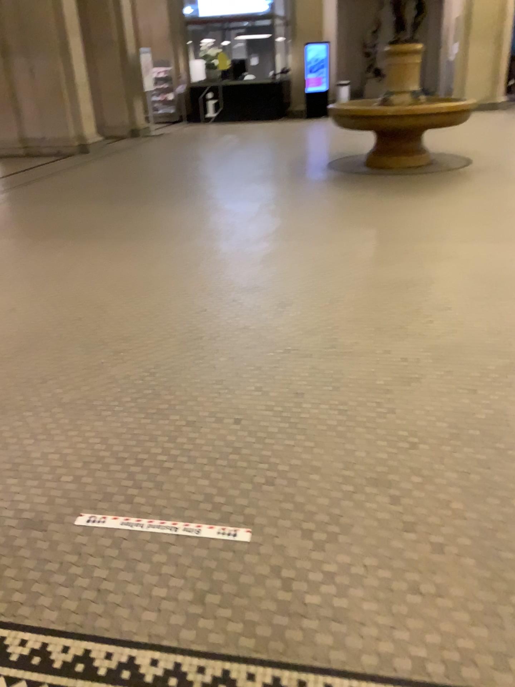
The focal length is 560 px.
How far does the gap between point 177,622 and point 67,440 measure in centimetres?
102

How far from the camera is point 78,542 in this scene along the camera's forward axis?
1.79 m

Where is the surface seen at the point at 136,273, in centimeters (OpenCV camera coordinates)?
(-88, -46, 416)

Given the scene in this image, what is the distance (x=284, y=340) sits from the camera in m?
3.04

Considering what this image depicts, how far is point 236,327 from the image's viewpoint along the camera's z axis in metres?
3.23

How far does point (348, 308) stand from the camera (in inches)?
134

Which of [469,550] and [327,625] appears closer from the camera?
[327,625]

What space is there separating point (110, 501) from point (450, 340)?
6.18 ft

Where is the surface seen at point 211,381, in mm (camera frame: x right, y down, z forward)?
(-212, 215, 2689)

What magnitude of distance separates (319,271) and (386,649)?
289cm

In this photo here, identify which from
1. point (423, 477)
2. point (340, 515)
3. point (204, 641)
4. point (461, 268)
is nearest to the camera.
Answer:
point (204, 641)

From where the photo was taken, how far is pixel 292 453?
216 centimetres

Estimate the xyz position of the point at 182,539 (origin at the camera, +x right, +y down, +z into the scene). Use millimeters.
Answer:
(-234, 643, 1785)

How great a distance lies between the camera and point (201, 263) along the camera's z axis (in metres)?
4.29

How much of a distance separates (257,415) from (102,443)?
2.12 feet

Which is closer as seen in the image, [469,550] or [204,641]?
[204,641]

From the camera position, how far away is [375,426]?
7.51ft

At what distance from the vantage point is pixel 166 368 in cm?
283

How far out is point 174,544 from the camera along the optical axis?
1.77 metres

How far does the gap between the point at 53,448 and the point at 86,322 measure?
4.25 ft

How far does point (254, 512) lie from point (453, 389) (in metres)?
1.13

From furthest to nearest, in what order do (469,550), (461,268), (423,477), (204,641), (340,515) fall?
1. (461,268)
2. (423,477)
3. (340,515)
4. (469,550)
5. (204,641)

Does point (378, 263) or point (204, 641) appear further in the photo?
point (378, 263)
